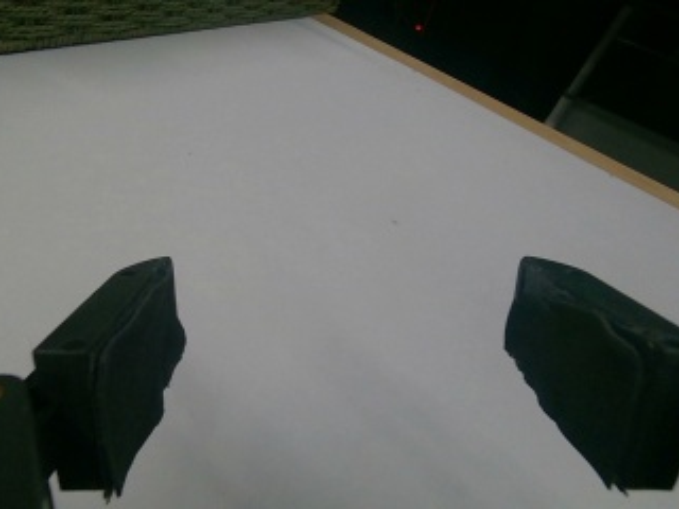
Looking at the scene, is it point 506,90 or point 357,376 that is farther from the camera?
point 506,90

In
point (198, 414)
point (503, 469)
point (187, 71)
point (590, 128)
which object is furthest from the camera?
point (590, 128)

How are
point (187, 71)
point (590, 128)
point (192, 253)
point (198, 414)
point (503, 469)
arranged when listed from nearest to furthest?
point (198, 414) → point (503, 469) → point (192, 253) → point (187, 71) → point (590, 128)

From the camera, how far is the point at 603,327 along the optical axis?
2.92 inches

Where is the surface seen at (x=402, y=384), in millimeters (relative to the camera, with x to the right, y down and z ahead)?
(24, 52, 186)

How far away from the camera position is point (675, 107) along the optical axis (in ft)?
4.616

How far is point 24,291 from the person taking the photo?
16.3 centimetres

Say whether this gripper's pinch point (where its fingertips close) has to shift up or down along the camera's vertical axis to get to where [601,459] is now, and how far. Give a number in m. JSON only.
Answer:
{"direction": "down", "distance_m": 0.026}

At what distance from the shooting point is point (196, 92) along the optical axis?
30.9 centimetres

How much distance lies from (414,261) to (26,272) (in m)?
0.177

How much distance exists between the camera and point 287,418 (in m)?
0.160

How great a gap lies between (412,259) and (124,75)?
227 mm

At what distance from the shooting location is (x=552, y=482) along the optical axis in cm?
17.5

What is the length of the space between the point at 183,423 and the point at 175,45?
0.311 metres

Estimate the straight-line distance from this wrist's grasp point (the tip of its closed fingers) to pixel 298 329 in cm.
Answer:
8.3

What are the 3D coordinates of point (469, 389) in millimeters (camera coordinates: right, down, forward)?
(53, 56, 195)

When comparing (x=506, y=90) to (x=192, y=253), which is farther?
(x=506, y=90)

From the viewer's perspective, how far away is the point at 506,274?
0.260 m

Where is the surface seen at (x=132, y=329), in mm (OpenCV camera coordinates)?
(-33, 12, 70)

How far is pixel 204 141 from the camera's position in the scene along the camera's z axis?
0.270m

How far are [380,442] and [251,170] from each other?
16.3cm

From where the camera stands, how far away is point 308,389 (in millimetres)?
172

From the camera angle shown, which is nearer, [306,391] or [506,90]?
[306,391]

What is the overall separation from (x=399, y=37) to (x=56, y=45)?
67.59 inches

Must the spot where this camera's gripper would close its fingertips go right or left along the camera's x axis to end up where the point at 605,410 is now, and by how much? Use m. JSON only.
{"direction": "right", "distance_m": 0.041}

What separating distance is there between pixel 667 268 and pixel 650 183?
17.2cm

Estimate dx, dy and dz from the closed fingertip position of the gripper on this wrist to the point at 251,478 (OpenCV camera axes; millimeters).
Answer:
(-27, 64, 30)
